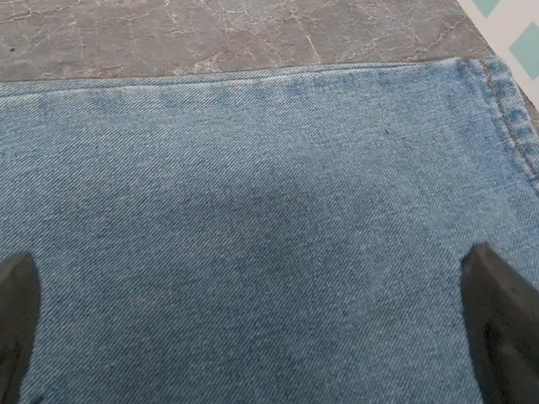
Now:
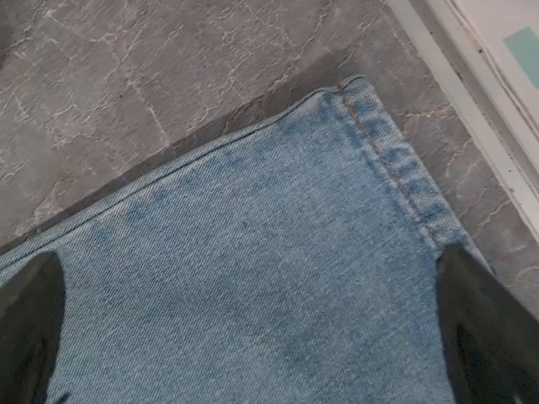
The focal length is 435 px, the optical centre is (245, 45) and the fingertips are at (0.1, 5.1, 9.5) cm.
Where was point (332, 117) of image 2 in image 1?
[468, 72]
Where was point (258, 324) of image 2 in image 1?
[404, 199]
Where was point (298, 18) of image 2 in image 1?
[425, 29]
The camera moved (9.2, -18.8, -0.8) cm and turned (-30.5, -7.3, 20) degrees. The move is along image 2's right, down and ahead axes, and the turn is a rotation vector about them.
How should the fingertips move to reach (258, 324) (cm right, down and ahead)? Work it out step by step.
In image 1: (404, 199)
Lens distortion: small
With the camera's turn undone = (404, 199) rotated by (30.5, 7.3, -20) degrees = (473, -111)
Shift in y = -111 - 324 = -435 px
Pixels from centre = -111 - 45 = -156 px
Depth = (focal length · move down - pixels from centre · move ahead) / shift = (435 · (-18.8) - (-156) · (-0.8)) / (-435) = (-8178 - 124.8) / (-435) = -8302.8 / (-435) = 19.1 cm
Right of the camera ≈ 0.6 cm
Down from the camera ≈ 11.5 cm
Offset = (right, down, depth) - fingertips = (0.6, 11.5, 19.1) - (0.1, 5.1, 9.5) = (0.5, 6.4, 9.6) cm
Between the fingers? no
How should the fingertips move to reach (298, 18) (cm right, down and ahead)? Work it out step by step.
In image 1: (425, 29)
Lens distortion: small
With the camera's turn undone = (425, 29) rotated by (30.5, 7.3, -20) degrees = (478, -341)
Shift in y = -341 - 18 = -359 px
Pixels from centre = -341 - 45 = -386 px
Depth = (focal length · move down - pixels from centre · move ahead) / shift = (435 · (-18.8) - (-386) · (-0.8)) / (-359) = (-8178 - 308.8) / (-359) = -8486.8 / (-359) = 23.6 cm
Right of the camera = (x - centre x) · depth / focal length = (298 - 245) · 23.6 / 435 = 2.9 cm
Down from the camera = (y - centre y) · depth / focal length = (18 - 45) · 23.6 / 435 = -1.5 cm
Offset = (right, down, depth) - fingertips = (2.9, -1.5, 23.6) - (0.1, 5.1, 9.5) = (2.8, -6.6, 14.1) cm
Between the fingers? no
